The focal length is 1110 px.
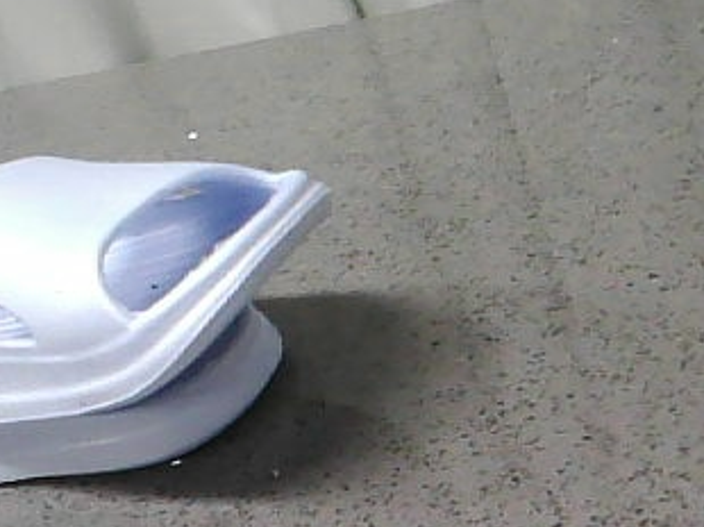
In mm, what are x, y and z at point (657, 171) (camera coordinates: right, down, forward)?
(111, -33, 403)

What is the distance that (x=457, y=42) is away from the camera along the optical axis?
22.78 inches

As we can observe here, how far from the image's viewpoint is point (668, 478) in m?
0.278

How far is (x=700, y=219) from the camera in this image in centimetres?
36.8

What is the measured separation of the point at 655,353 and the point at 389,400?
8.3cm

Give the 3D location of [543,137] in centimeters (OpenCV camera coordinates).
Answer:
(7.9, -5.1, 45.6)

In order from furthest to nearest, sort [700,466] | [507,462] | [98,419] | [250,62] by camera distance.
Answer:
[250,62], [98,419], [507,462], [700,466]

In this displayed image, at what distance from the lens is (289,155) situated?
53.5cm

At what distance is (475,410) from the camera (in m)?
0.327

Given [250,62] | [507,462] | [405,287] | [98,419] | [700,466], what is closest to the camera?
[700,466]

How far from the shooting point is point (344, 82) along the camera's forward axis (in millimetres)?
586

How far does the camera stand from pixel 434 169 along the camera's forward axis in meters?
0.468

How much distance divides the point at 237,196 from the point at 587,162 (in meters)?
0.156

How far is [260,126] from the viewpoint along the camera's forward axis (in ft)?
1.903

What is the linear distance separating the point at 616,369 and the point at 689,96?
0.166 m

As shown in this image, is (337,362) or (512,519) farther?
(337,362)

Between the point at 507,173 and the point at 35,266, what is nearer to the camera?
the point at 35,266

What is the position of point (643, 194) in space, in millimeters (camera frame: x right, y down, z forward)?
(104, -25, 394)

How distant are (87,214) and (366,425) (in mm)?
104

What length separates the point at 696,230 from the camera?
0.364 metres

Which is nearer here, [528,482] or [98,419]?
[528,482]

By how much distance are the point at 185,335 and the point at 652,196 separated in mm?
182

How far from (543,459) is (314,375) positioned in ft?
0.328
